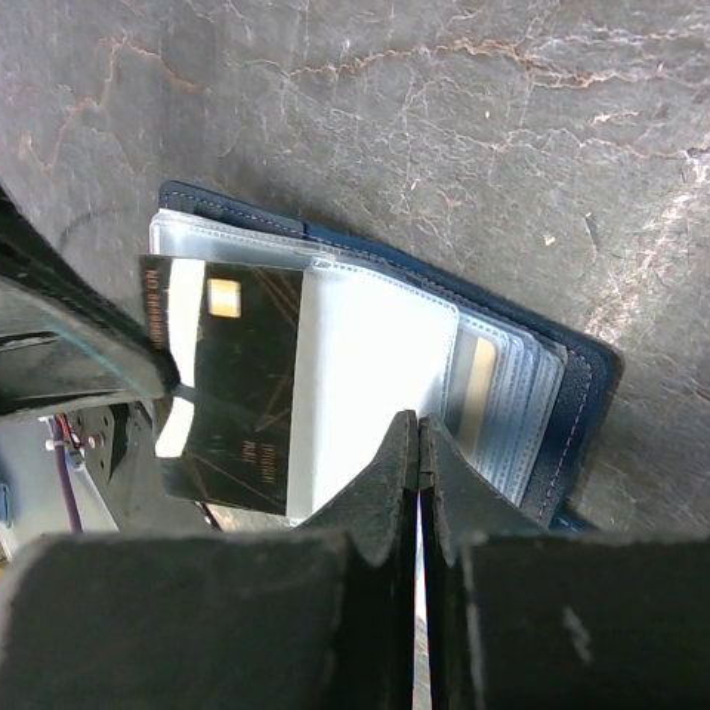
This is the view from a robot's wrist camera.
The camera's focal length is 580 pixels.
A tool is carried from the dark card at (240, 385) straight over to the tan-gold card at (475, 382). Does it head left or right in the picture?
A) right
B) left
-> A) right
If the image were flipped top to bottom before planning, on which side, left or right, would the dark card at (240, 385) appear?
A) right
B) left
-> B) left
